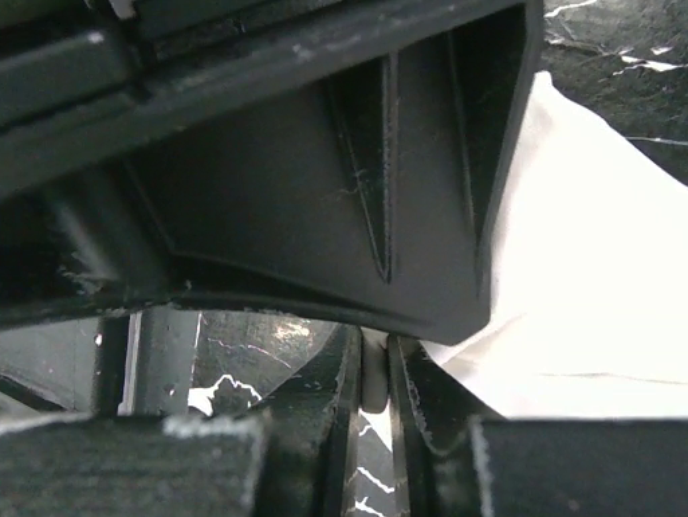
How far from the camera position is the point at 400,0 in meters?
0.06

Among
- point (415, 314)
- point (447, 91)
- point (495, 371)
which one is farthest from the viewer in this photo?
point (495, 371)

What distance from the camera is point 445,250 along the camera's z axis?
10.3 cm

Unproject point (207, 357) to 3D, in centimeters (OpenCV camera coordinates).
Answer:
(-4.8, 3.5, 18.9)

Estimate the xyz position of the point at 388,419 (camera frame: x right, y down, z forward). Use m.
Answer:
(0.014, 0.050, 0.164)

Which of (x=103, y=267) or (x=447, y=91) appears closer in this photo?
(x=103, y=267)

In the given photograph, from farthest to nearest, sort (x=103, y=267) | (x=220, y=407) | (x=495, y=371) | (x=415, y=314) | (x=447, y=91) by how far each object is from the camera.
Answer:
(x=220, y=407), (x=495, y=371), (x=415, y=314), (x=447, y=91), (x=103, y=267)

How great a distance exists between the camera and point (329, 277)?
9.1cm

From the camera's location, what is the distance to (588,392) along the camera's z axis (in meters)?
0.13

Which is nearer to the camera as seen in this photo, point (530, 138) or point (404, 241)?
point (404, 241)

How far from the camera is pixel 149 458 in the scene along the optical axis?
33 millimetres

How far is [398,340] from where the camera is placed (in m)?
0.12

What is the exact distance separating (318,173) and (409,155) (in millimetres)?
17

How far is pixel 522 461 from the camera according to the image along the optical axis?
1.24 inches

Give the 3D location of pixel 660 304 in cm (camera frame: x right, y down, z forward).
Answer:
(7.6, 1.1, 12.0)

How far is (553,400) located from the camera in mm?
138

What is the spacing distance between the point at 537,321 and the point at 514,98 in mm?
74

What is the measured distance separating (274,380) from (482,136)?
0.393 feet

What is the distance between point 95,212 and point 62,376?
0.19 metres

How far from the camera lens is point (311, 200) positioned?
0.08 meters

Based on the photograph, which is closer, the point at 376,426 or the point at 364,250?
the point at 364,250

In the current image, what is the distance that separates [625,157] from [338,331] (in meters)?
0.08

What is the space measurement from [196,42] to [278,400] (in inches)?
2.16
